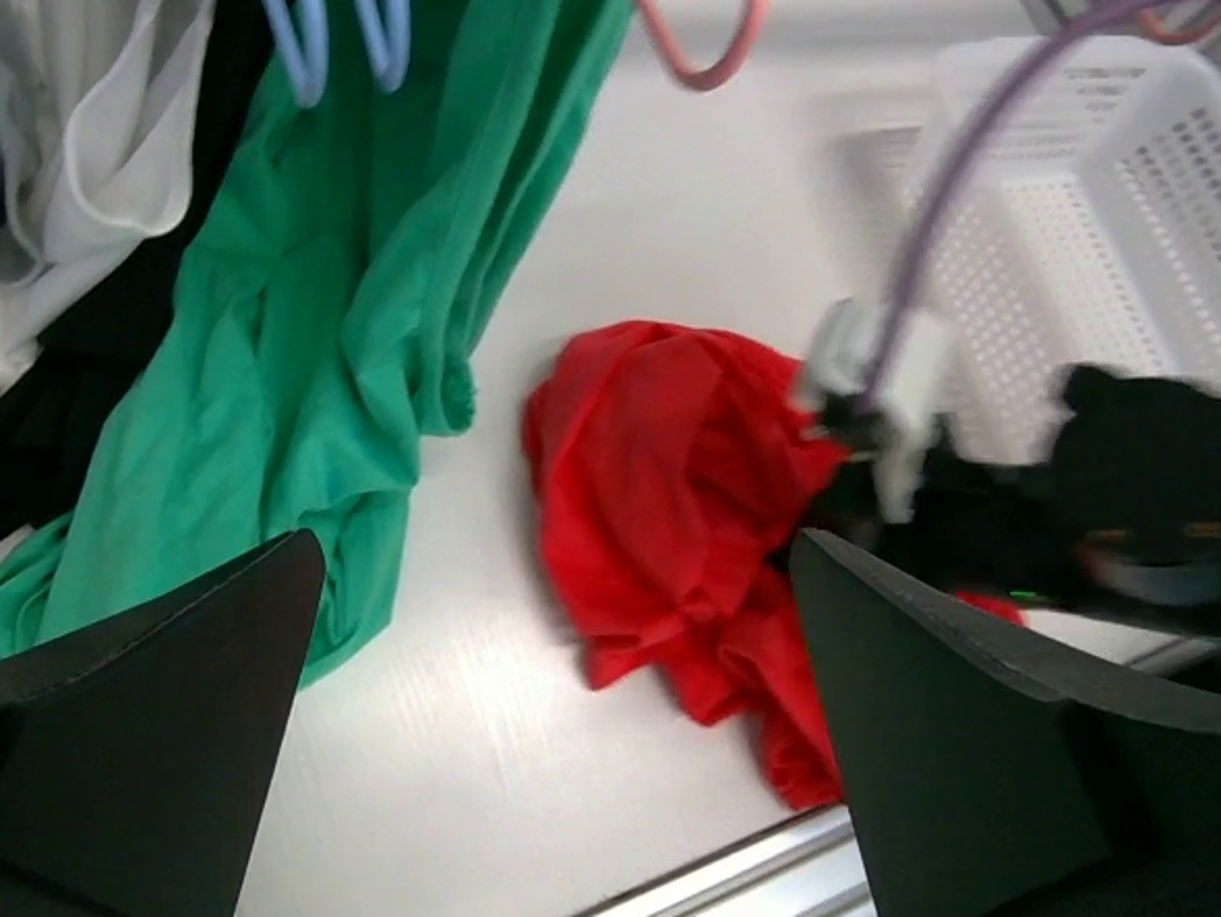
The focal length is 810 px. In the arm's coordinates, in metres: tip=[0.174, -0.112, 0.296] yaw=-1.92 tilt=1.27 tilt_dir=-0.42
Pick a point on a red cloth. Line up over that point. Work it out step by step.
Red cloth: at (675, 468)
Spot straight below the gripper: (434, 685)
Offset right in the picture ≈ 0.106 m
Offset up in the picture ≈ 0.100 m
Picture right, in the arm's axes = (cos(yaw), sin(yaw)) = (cos(-1.92), sin(-1.92)) = (-0.342, -0.940)
Picture up, in the arm's axes = (-sin(yaw), cos(yaw)) = (0.940, -0.342)
Move = offset right * picture right + offset up * picture up = 0.106 * (-0.342, -0.940) + 0.100 * (0.940, -0.342) = (0.058, -0.134) m
Target = tip + move = (0.174, -0.112) + (0.058, -0.134) = (0.232, -0.246) m
Length of the move = sqrt(0.058^2 + (-0.134)^2) = 0.146 m
Already lined up (within 0.02 m)? 0.146 >= 0.02, so no
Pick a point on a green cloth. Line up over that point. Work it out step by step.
Green cloth: at (336, 375)
Spot straight below the gripper: (434, 685)
Offset right in the picture ≈ -0.059 m
Offset up in the picture ≈ 0.129 m
Picture right, in the arm's axes = (cos(yaw), sin(yaw)) = (cos(-1.92), sin(-1.92)) = (-0.342, -0.940)
Picture up, in the arm's axes = (-sin(yaw), cos(yaw)) = (0.940, -0.342)
Move = offset right * picture right + offset up * picture up = -0.059 * (-0.342, -0.940) + 0.129 * (0.940, -0.342) = (0.141, 0.011) m
Target = tip + move = (0.174, -0.112) + (0.141, 0.011) = (0.315, -0.101) m
Length of the move = sqrt(0.141^2 + 0.011^2) = 0.141 m
Already lined up (within 0.02 m)? 0.141 >= 0.02, so no
